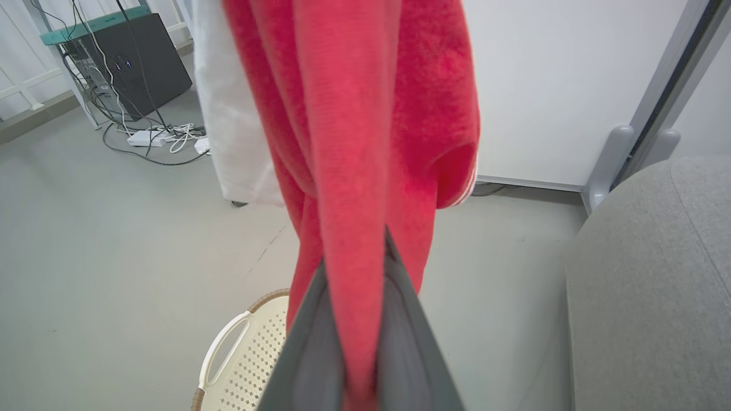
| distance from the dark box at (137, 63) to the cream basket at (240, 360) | 72.8 inches |
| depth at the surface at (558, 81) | 20.4 inches |
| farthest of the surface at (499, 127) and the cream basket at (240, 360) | The surface at (499, 127) |
